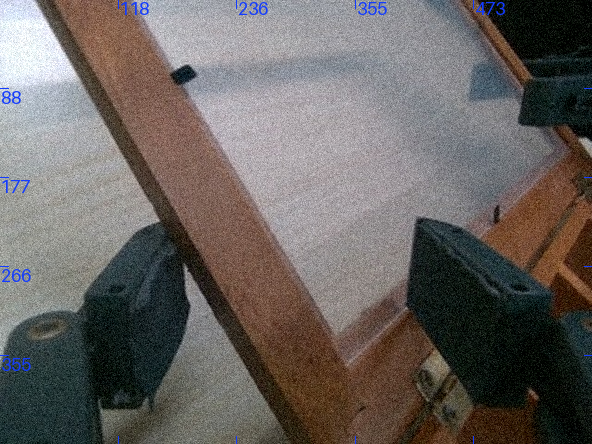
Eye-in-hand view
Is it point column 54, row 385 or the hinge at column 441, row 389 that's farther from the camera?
the hinge at column 441, row 389
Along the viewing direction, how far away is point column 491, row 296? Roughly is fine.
3 inches
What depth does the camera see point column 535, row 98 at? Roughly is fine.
8 inches
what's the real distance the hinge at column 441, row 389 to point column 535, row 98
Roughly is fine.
7 inches
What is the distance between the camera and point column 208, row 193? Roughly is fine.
3 inches
